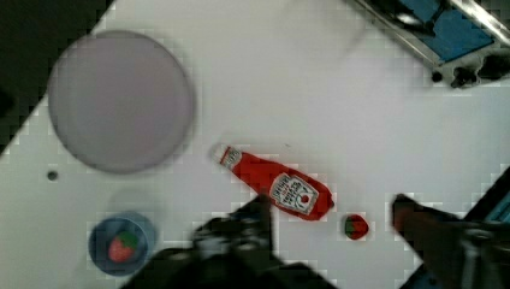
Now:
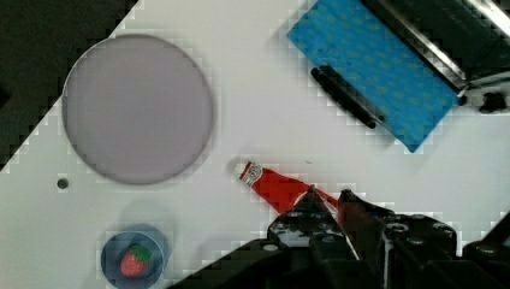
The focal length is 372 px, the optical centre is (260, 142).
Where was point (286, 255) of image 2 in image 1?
on the gripper
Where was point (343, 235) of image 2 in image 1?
on the gripper
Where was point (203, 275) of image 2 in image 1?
on the gripper
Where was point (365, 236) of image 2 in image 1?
on the gripper
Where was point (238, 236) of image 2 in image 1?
hidden
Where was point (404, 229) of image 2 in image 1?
on the gripper
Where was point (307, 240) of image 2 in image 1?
on the gripper
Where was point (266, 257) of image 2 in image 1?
on the gripper
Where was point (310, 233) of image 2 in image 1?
on the gripper
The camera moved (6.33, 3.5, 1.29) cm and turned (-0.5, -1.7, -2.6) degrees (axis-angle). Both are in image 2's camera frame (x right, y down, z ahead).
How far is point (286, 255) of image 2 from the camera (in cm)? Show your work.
Same point in image 1: it moves with the camera, so can't triangulate
Depth by eye ≈ 10.6 cm
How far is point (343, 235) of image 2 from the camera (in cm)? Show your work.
Same point in image 1: it moves with the camera, so can't triangulate
Depth by eye ≈ 11.8 cm
